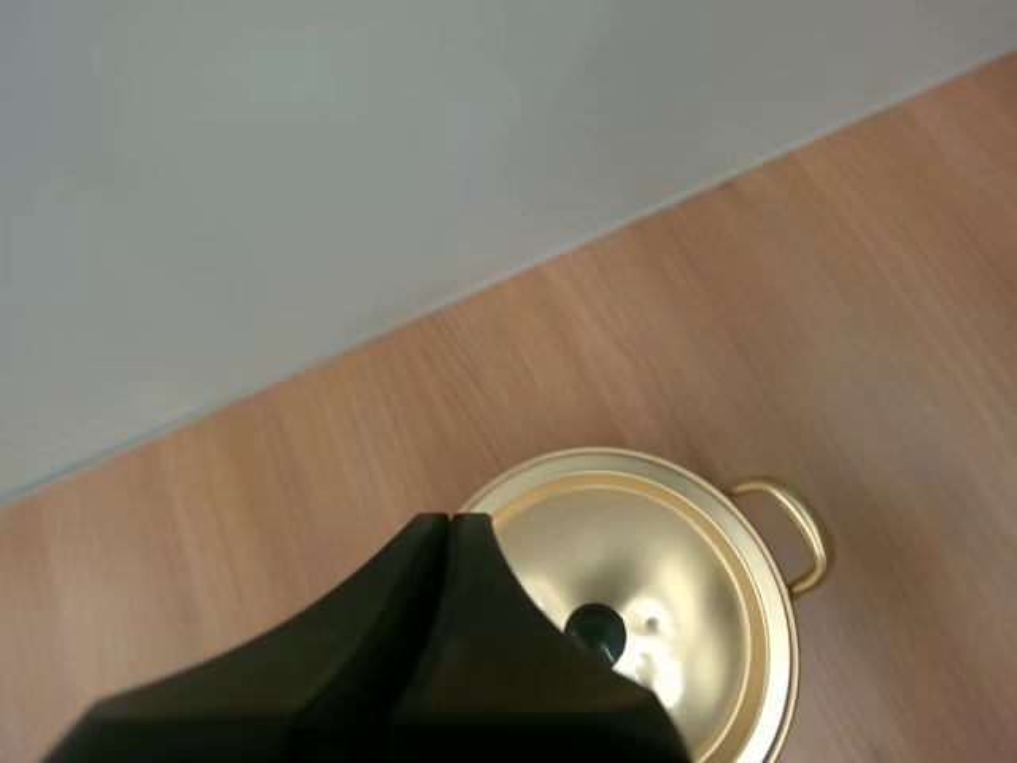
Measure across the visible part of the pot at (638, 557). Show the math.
Real span ≈ 14.1 cm
Edges: (564, 451), (797, 679)
Span in the image = √((797 - 564)² + (679 - 451)²) = 326 px
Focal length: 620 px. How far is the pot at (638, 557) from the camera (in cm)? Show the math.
Depth = focal length · real span / span in the image = 620 · 14.1 / 326 = 26.8 cm
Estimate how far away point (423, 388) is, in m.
0.39
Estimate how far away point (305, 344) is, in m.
0.38
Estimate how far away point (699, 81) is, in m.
0.30
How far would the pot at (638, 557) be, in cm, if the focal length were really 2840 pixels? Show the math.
Depth = focal length · real span / span in the image = 2840 · 14.1 / 326 = 122.8 cm
